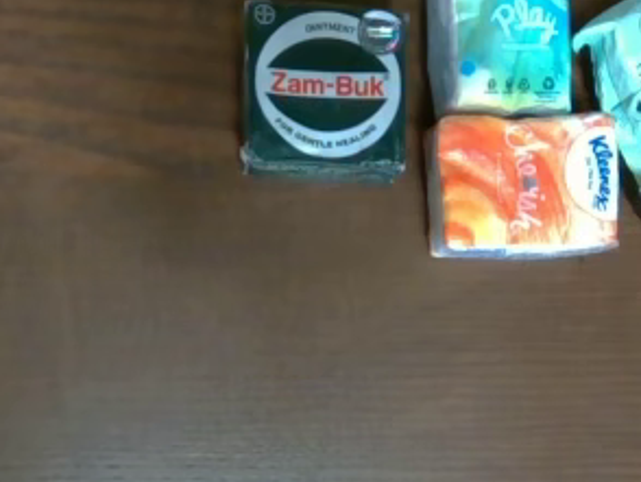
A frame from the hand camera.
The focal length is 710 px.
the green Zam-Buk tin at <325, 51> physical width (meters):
0.06
